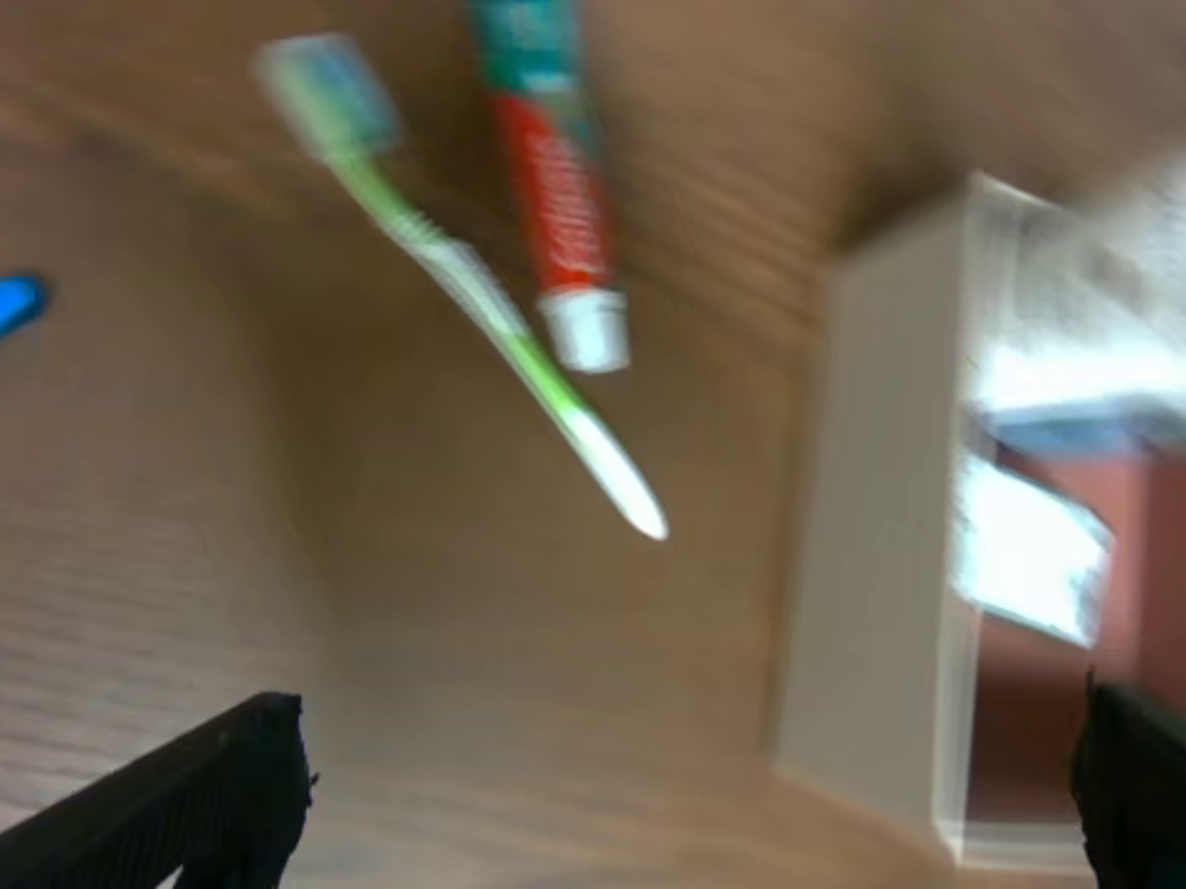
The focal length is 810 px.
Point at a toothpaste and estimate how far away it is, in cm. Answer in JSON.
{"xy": [576, 297], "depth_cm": 26.1}
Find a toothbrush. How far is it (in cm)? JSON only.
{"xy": [324, 87], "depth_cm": 25.2}
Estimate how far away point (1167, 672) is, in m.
0.346
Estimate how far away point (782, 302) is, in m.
0.317
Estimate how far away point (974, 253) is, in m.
0.237
